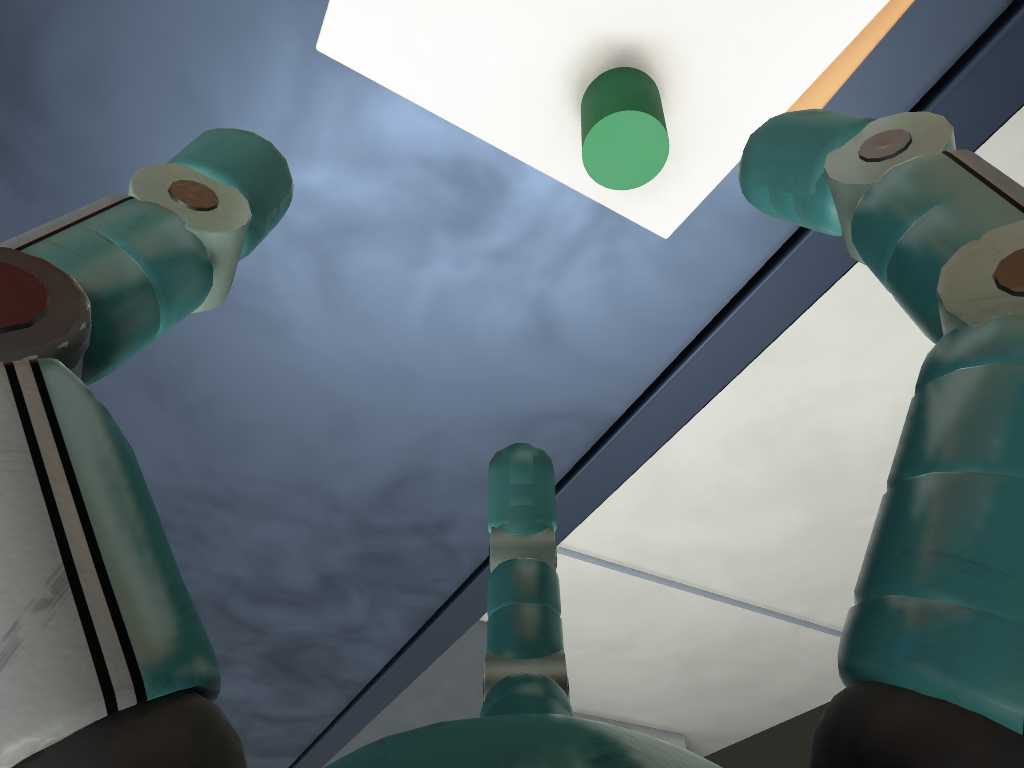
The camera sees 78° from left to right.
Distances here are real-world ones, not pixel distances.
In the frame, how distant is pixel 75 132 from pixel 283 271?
0.227 feet

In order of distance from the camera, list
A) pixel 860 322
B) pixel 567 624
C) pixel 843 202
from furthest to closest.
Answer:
pixel 567 624
pixel 860 322
pixel 843 202

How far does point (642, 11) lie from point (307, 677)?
0.461 m

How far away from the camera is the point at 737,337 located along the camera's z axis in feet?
0.769

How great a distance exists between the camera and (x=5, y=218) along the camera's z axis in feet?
0.670

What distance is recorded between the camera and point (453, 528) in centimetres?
32.6

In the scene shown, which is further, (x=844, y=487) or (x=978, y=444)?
(x=844, y=487)

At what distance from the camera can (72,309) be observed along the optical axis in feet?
0.224

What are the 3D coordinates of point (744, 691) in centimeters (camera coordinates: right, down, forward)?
(94.8, 125.4, 256.4)

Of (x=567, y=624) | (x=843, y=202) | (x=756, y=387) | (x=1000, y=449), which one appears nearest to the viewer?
(x=1000, y=449)

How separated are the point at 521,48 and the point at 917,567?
0.513ft

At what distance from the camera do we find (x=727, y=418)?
1.460 m

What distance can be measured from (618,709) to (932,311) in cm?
299.0

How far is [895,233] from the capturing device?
0.266ft

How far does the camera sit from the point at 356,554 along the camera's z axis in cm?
34.2

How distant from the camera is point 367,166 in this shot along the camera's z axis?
0.193 m

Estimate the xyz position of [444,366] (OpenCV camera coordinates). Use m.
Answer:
(-0.027, -0.007, 0.250)

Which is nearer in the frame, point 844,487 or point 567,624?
point 844,487

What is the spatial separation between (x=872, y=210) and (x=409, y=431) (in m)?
0.216

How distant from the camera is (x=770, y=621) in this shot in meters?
2.149

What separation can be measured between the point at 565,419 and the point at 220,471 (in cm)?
16.3

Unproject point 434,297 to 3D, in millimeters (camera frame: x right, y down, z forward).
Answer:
(-28, -31, 227)

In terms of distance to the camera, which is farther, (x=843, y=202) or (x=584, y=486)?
(x=584, y=486)
